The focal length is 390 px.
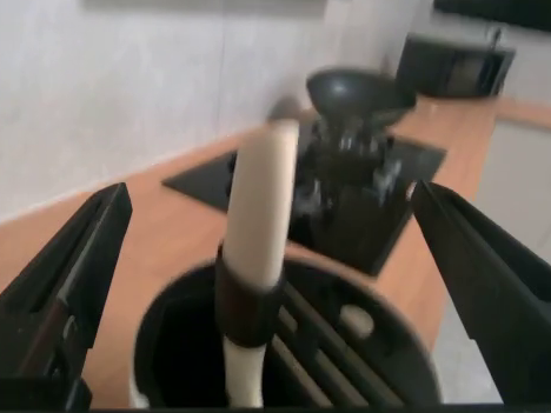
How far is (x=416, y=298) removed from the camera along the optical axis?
518 millimetres

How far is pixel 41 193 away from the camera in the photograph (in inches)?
22.56

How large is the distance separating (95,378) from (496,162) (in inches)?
65.13

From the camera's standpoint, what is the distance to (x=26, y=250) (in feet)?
1.615

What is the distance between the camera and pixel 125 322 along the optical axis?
408mm

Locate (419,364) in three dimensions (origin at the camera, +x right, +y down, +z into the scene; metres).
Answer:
(0.067, 0.073, 0.182)

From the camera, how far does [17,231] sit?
0.529 m

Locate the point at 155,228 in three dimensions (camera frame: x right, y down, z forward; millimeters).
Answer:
(-179, 33, 560)

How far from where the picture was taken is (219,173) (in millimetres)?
725

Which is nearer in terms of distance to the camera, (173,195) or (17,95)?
(17,95)

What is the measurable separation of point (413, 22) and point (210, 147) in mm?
1458

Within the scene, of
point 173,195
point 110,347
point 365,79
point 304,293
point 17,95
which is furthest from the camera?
point 365,79

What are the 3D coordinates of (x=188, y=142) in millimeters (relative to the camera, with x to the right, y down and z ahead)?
(-185, -134, 805)

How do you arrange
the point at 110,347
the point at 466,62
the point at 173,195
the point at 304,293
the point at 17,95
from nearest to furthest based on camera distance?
the point at 304,293 → the point at 110,347 → the point at 17,95 → the point at 173,195 → the point at 466,62

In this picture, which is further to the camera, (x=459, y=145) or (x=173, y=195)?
(x=459, y=145)

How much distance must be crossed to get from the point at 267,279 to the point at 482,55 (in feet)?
5.934

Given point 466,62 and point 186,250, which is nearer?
point 186,250

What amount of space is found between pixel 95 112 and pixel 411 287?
0.542 m

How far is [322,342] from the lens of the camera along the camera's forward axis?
0.619 feet

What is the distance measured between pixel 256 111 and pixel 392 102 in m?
0.368

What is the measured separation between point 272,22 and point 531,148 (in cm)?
122.0

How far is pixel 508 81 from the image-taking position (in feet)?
5.976

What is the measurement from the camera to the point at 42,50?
0.497m
